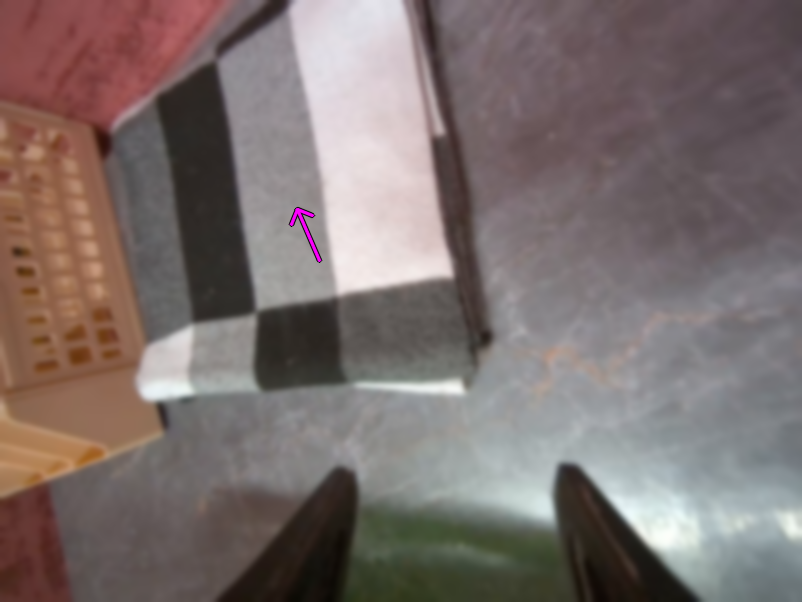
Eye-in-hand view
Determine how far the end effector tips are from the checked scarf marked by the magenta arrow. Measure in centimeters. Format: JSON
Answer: {"answer_cm": 19.0}
